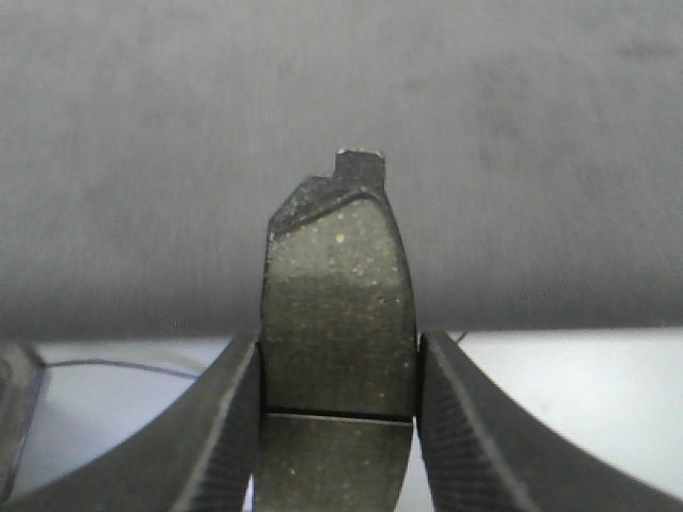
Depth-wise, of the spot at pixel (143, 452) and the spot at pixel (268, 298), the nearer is the spot at pixel (143, 452).
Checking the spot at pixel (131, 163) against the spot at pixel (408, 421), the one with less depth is the spot at pixel (408, 421).
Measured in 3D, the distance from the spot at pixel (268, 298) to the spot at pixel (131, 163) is 25.2 centimetres.
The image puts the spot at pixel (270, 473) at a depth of 11.1 centimetres.
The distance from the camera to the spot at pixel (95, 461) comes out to 6.8 centimetres.
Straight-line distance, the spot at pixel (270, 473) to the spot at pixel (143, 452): 4.6 centimetres.
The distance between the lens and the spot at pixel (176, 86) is 35.6 centimetres.
